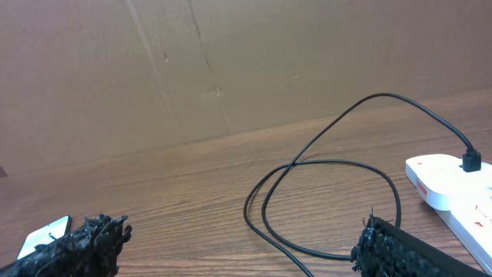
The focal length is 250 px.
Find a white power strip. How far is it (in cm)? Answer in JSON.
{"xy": [455, 189], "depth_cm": 25.7}
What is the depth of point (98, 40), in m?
0.605
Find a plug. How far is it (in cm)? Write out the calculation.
Position in the image: (472, 158)
Opposite edges: (471, 149), (471, 171)
Span in the image = 171 - 149 = 22 px
Actual span ~ 2.3 cm
Distance from the camera = focal length * actual span / span in the image = 250 * 2.3 / 22 = 26.1 cm
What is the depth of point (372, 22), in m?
0.514
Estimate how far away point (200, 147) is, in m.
0.645
